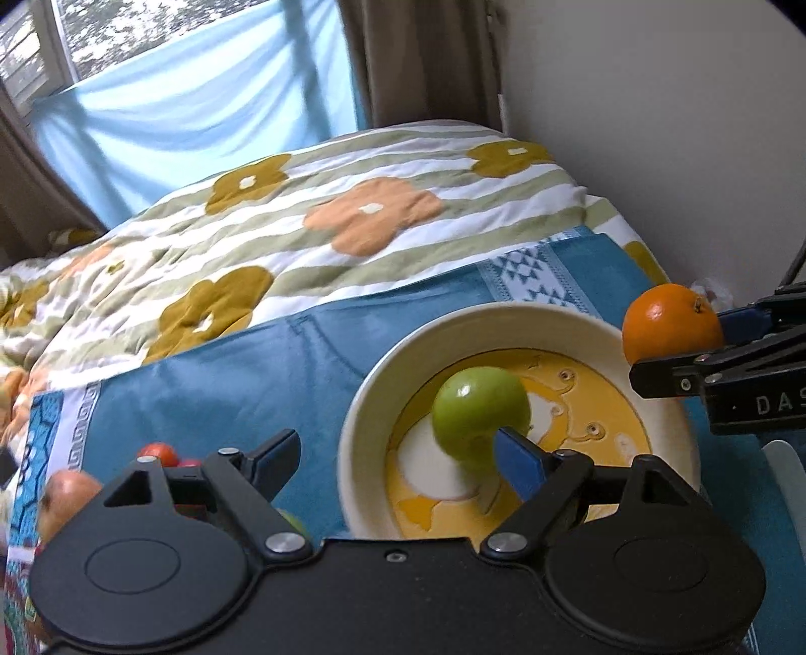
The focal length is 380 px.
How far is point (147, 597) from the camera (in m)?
0.04
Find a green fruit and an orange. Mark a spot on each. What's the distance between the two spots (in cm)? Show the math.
Green fruit: pixel (479, 401), depth ≈ 17.5 cm
Orange: pixel (670, 319), depth ≈ 13.9 cm
Offset in the image plane ≈ 9.4 cm
Depth offset = 17.5 - 13.9 = 3.6 cm
Distance = √(offset in the image plane² + depth offset²) = √(9.4² + 3.6²) = 10.1 cm
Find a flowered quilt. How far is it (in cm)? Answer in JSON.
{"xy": [376, 210], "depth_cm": 74.1}
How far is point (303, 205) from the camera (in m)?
0.80
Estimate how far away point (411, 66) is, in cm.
101.9
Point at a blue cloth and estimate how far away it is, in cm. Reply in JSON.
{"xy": [258, 82], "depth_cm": 105.8}
